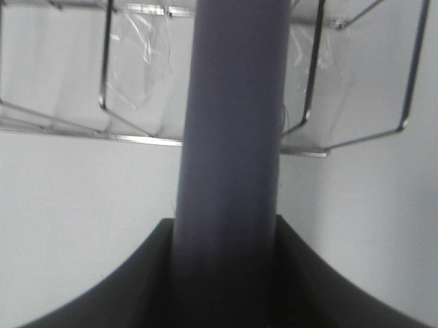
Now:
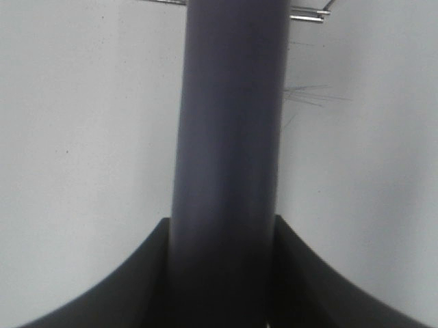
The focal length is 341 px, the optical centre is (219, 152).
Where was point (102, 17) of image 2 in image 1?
[132, 159]
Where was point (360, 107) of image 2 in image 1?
[369, 232]
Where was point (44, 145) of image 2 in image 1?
[83, 270]
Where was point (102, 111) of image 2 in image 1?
[131, 239]
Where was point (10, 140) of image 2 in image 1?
[57, 265]
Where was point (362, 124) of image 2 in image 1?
[372, 248]
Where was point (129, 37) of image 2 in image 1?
[154, 175]
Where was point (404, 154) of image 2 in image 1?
[418, 277]
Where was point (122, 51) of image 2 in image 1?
[149, 187]
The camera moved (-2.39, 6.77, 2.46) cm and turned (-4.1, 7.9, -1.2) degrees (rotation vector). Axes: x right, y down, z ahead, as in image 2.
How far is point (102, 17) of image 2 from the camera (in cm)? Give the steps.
Same point in image 1: (132, 159)
Lens distortion: small
With the camera's turn undone = (132, 159) rotated by (4.1, -7.9, 1.2) degrees = (80, 132)
Shift in y = 132 - 17 = 115 px
Pixels from centre = 132 - 152 = -20 px
Depth = (focal length * move down - pixels from centre * move ahead) / shift = (341 * 6.77 - (-20) * 2.46) / 115 = (2308.57 - (-49.2)) / 115 = 2357.77 / 115 = 20.5 cm
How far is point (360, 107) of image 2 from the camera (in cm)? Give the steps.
Same point in image 1: (369, 232)
Lens distortion: small
With the camera's turn undone = (369, 232) rotated by (4.1, -7.9, 1.2) degrees = (313, 206)
Shift in y = 206 - 107 = 99 px
Pixels from centre = 206 - 152 = 54 px
Depth = (focal length * move down - pixels from centre * move ahead) / shift = (341 * 6.77 - 54 * 2.46) / 99 = (2308.57 - 132.84) / 99 = 2175.73 / 99 = 22.0 cm
